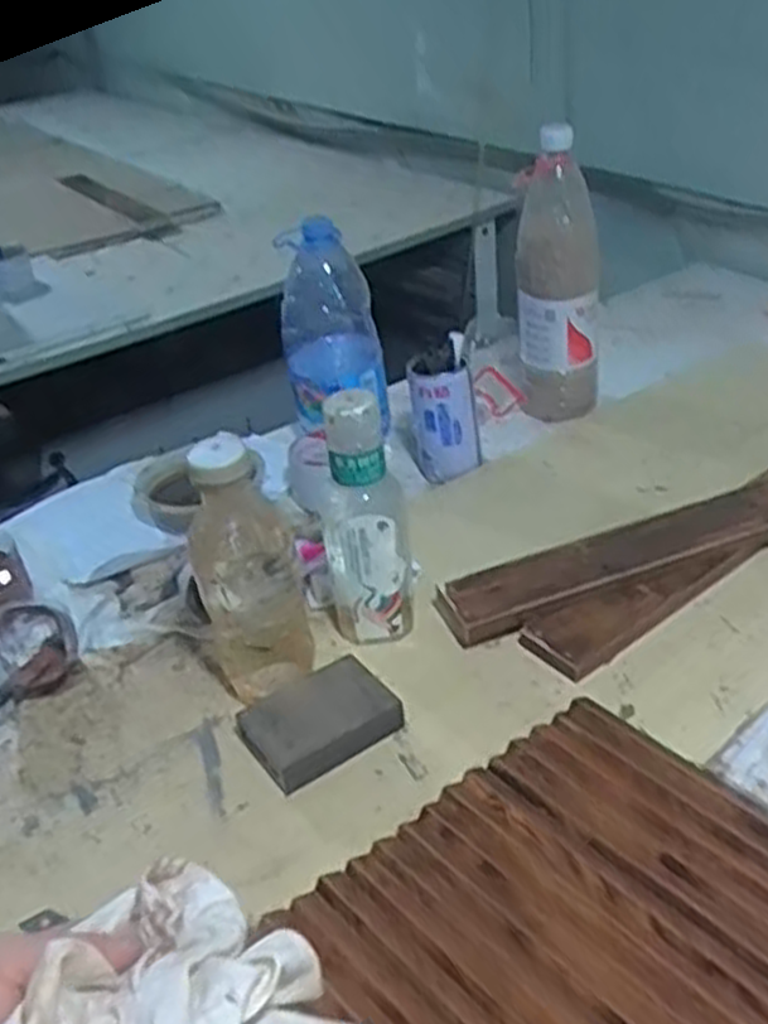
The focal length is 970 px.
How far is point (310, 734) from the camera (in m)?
0.680
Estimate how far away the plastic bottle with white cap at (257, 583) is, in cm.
68.9
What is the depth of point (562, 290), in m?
0.992
